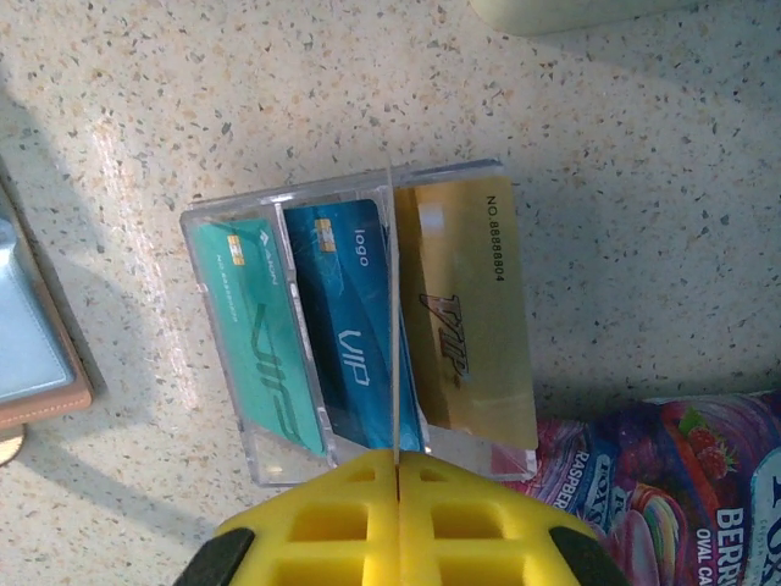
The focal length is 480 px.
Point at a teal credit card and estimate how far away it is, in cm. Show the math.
Position in the image: (242, 274)
Endpoints: (229, 221), (284, 437)
Span in pixels = √((284 - 229)² + (437 - 221)²) = 223 px
True span ≈ 8.6 cm
Depth = focal length × true span / span in pixels = 480 × 8.6 / 223 = 18.5 cm
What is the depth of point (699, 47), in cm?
18.0
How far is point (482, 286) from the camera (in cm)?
14.3
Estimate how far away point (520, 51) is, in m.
0.18
